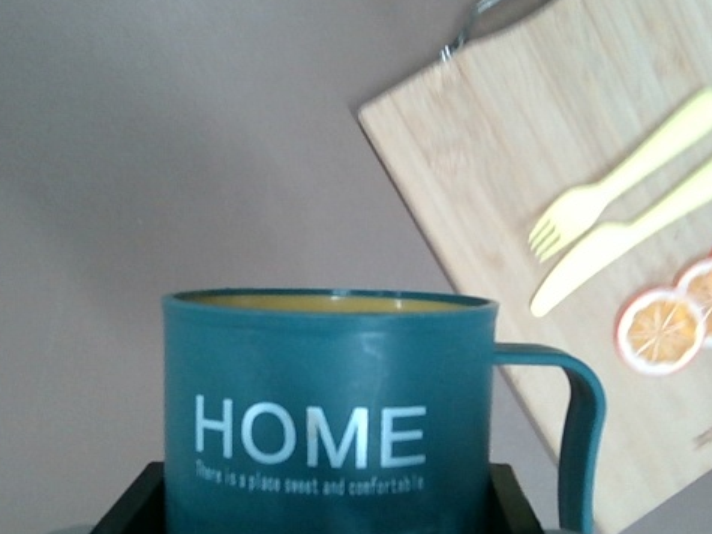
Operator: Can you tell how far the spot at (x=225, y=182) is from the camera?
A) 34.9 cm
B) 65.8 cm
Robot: A) 34.9 cm
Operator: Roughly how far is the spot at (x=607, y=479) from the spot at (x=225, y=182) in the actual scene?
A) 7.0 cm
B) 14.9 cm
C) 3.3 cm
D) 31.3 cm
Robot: D) 31.3 cm
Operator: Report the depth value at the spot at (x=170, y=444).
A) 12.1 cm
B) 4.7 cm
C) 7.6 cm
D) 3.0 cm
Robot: A) 12.1 cm
